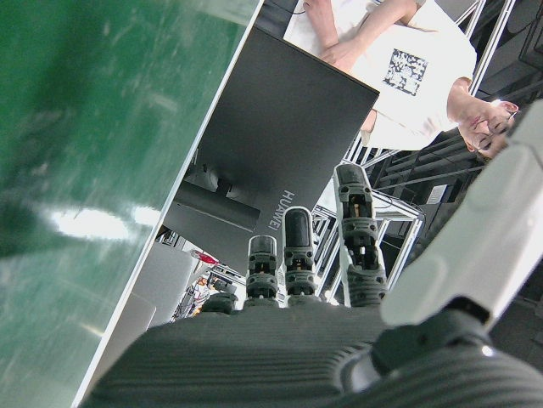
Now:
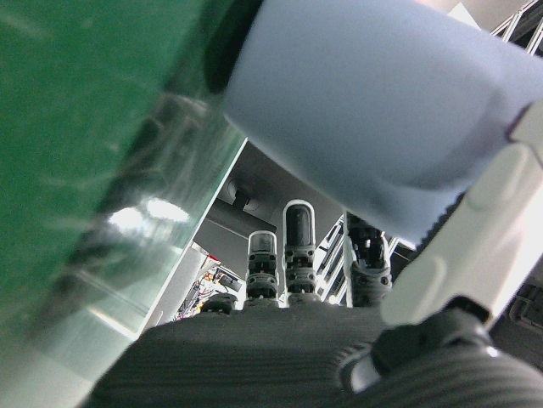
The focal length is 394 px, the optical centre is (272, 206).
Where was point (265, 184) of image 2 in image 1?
[246, 169]
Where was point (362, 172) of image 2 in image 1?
moved
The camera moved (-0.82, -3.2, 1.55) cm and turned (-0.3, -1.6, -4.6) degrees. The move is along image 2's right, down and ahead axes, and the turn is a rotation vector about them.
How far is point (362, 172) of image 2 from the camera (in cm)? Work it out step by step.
Match in image 1: it moved, so can't triangulate
Estimated depth ~ 10.6 cm
